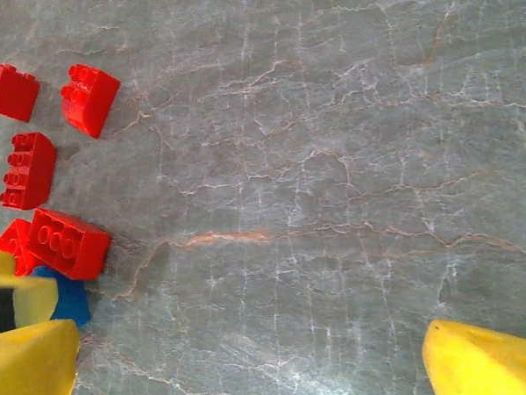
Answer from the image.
Which way, and how far, should the hand shift sideways to be centered on the glossy red brick @ x=28, y=180 (mm)?
left 176 millimeters

Which way is the blue lego @ x=73, y=307, left or right of the gripper jaws?
left

What is the two-direction offset between the gripper axis and the red lego @ x=90, y=91 (mm)?
left 115 millimeters, up 40 millimeters

